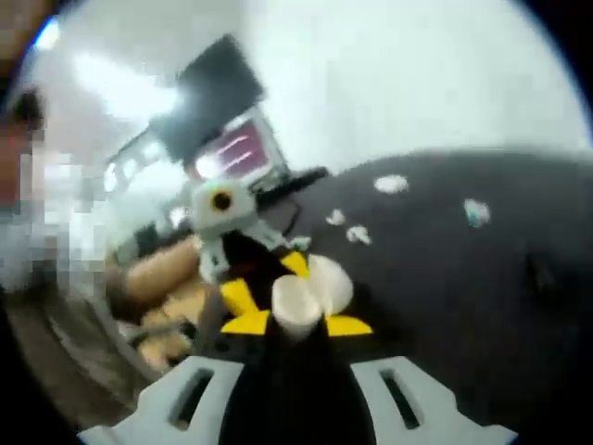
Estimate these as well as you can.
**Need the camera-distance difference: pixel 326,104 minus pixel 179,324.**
About 51 cm.

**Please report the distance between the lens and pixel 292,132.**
About 165 cm.

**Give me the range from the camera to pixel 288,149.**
About 203 cm.

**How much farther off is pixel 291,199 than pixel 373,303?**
About 51 cm.

